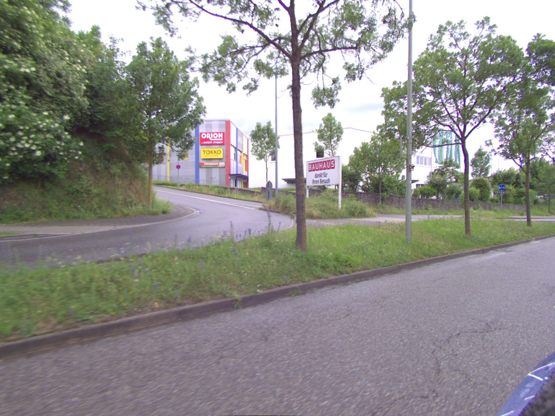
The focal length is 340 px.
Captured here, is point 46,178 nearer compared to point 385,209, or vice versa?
point 46,178

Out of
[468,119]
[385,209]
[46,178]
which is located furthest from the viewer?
[385,209]

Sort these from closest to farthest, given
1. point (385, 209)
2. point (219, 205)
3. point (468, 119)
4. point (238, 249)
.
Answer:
1. point (238, 249)
2. point (468, 119)
3. point (219, 205)
4. point (385, 209)

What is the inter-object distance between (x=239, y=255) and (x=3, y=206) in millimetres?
10215

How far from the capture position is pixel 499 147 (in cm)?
2146

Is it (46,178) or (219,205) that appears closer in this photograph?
(46,178)

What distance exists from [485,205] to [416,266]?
3798 centimetres

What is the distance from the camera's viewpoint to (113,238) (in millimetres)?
8919

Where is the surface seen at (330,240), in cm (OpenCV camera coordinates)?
(139, 84, 924)

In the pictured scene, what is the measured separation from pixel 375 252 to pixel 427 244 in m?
3.12

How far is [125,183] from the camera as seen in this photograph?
15.8 m

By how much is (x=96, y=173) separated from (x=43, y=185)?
7.28 ft

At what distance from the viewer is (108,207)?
14.0 m

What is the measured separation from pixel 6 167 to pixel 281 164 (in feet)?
114

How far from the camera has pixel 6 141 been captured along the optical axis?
36.7ft

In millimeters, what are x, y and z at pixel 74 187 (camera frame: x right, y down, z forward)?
(-8211, -810, 13517)

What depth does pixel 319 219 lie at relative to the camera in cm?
1553

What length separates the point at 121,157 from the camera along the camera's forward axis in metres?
16.5

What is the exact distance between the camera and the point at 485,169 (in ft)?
155

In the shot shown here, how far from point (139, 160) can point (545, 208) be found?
2589 inches

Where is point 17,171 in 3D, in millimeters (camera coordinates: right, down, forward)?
(-9240, -1255, 11822)

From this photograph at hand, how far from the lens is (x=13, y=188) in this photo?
11998mm

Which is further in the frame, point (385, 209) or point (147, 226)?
point (385, 209)
